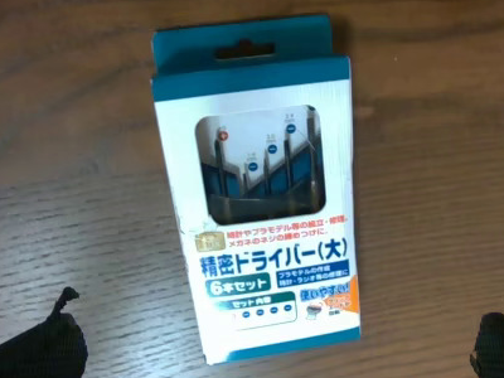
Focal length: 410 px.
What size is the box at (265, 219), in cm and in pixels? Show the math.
Actual span ≈ 14.7 cm
Edge pixels: (245, 23), (279, 351)
Span in the image = √((279 - 245)² + (351 - 23)²) = 330 px
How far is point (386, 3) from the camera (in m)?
0.17
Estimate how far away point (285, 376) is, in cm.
22.4
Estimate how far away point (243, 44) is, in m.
0.17
